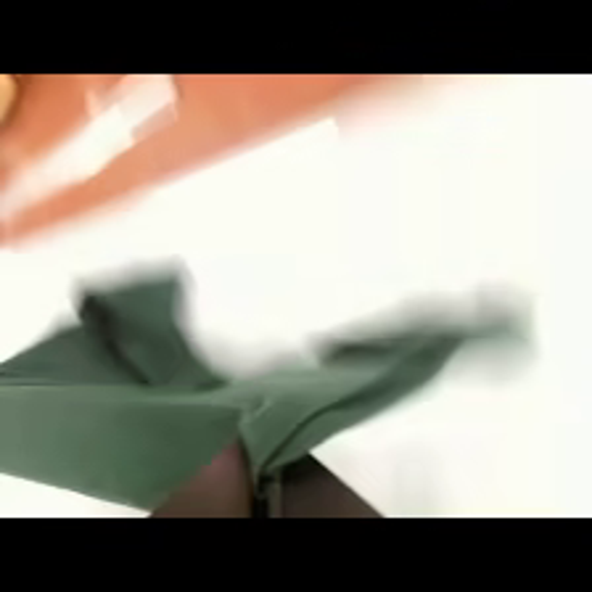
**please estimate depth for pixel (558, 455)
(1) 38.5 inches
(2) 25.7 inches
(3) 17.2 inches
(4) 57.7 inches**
(3) 17.2 inches

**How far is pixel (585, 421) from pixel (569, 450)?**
0.9 inches

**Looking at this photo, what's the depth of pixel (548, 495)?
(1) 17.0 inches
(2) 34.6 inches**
(1) 17.0 inches

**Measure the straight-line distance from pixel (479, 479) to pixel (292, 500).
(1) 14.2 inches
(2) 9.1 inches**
(1) 14.2 inches

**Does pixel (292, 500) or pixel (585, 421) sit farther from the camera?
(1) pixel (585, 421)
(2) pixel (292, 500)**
(1) pixel (585, 421)

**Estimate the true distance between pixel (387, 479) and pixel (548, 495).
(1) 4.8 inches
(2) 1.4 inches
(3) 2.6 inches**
(1) 4.8 inches

